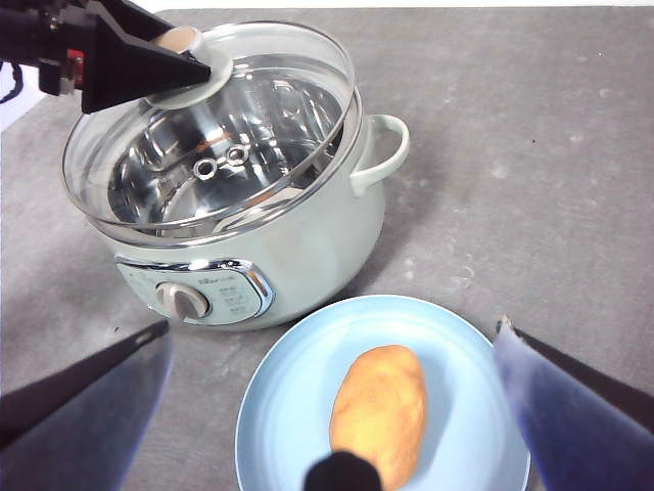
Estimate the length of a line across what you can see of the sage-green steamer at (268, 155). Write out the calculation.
Actual size ≈ 23.0 cm
Endpoints: (121, 274), (356, 85)
Apparent size = √((356 − 121)² + (274 − 85)²) = 302 px
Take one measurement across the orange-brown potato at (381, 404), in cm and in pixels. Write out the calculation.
Actual size ≈ 7.7 cm
Endpoints: (368, 462), (396, 344)
Apparent size = √((396 − 368)² + (462 − 344)²) = 121 px
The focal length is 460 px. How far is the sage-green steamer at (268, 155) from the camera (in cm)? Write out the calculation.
Distance from the camera = focal length × actual size ÷ apparent size = 460 × 23.0 ÷ 302 = 35.0 cm
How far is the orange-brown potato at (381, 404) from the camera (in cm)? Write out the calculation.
Distance from the camera = focal length × actual size ÷ apparent size = 460 × 7.7 ÷ 121 = 29.3 cm
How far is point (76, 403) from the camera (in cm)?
7.2
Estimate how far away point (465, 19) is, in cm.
66.6
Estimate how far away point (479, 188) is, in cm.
46.1
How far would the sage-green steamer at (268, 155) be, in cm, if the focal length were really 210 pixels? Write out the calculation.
Distance from the camera = focal length × actual size ÷ apparent size = 210 × 23.0 ÷ 302 = 16.0 cm
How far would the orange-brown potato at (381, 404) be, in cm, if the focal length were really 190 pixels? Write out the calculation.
Distance from the camera = focal length × actual size ÷ apparent size = 190 × 7.7 ÷ 121 = 12.1 cm
